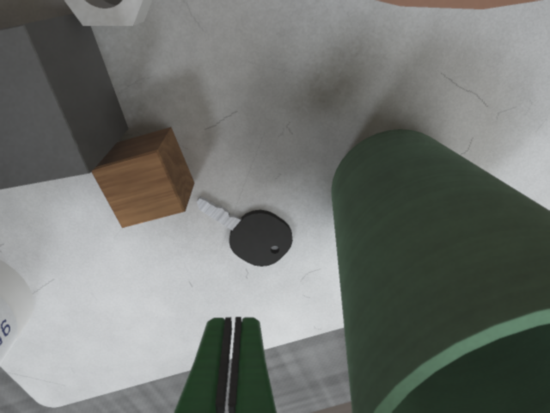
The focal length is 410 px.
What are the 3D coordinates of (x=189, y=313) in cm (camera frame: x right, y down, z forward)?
(-4.1, 5.1, 19.9)

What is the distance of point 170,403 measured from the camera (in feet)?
0.764

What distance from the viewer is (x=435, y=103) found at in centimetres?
15.2

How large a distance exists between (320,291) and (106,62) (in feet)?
0.428

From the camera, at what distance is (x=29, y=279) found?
7.34 inches

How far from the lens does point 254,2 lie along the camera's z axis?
0.440 ft

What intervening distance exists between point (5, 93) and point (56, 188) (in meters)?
0.064

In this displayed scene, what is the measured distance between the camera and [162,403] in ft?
0.762

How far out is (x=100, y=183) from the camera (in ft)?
0.452

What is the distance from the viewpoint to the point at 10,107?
109 millimetres

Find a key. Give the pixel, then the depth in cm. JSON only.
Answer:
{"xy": [253, 233], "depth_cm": 17.4}

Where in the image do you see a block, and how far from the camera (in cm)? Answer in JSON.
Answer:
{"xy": [145, 178], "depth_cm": 13.7}

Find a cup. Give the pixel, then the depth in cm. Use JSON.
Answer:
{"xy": [440, 281], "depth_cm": 7.5}

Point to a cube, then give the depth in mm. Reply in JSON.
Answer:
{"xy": [54, 102], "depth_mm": 109}

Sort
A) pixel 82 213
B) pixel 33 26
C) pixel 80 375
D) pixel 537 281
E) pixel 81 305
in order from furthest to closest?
pixel 80 375 → pixel 81 305 → pixel 82 213 → pixel 33 26 → pixel 537 281

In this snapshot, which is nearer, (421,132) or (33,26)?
(33,26)

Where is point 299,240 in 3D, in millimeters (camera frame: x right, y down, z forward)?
(11, 15, 180)

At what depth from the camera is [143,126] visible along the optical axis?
0.153 m

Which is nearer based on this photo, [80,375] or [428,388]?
[428,388]

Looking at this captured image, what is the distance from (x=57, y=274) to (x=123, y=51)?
0.346ft

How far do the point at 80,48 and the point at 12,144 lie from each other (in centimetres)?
3.6
